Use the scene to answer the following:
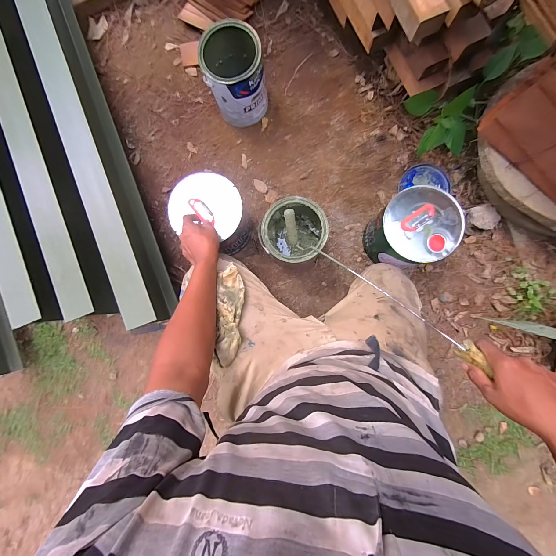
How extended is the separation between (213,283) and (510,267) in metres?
0.913

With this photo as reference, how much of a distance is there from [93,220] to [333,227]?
0.690 metres

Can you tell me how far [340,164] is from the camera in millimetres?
868

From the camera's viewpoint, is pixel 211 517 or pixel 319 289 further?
pixel 319 289

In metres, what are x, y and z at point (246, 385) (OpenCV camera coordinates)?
(-0.060, 0.203, 0.479)

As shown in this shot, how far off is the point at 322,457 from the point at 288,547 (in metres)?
0.078

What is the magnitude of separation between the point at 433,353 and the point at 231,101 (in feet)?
3.282

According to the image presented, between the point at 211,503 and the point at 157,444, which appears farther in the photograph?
the point at 157,444

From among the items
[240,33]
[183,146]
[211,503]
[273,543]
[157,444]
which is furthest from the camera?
[183,146]

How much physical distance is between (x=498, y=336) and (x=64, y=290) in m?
1.263

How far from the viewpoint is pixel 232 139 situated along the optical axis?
0.897 metres

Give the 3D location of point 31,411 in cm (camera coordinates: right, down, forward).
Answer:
(-80.1, 43.4, 82.7)

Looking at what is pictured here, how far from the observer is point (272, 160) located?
88.4 cm

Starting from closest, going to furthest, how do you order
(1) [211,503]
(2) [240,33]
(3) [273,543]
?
(3) [273,543]
(1) [211,503]
(2) [240,33]

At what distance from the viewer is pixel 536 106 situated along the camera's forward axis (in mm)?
580

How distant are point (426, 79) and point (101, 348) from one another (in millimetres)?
1294

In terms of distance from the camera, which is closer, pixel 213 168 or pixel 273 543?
pixel 273 543

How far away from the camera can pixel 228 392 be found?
0.489 m

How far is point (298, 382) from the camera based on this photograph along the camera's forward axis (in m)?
0.390

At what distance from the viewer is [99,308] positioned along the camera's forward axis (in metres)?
0.632

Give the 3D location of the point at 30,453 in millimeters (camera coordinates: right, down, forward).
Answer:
(-799, 566, 822)

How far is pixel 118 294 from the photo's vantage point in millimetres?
621

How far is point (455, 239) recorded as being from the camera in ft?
2.073
